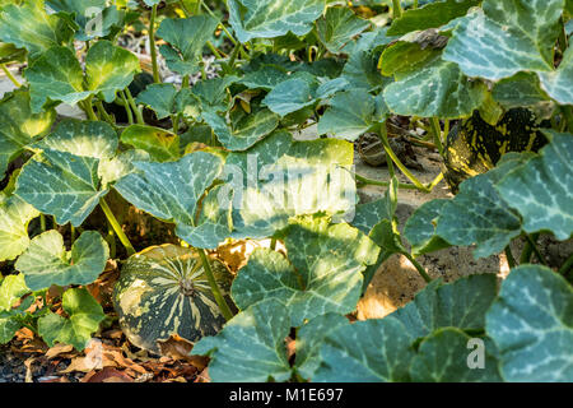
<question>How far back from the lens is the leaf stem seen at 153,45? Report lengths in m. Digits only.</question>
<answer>1.67</answer>
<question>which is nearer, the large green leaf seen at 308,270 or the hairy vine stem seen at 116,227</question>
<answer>large green leaf</answer>
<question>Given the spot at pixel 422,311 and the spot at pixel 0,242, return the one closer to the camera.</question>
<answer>spot at pixel 422,311</answer>
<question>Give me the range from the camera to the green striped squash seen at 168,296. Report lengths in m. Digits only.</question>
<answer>1.47</answer>
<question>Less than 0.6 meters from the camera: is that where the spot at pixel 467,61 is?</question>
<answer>no</answer>
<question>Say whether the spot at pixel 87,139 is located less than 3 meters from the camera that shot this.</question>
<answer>yes</answer>
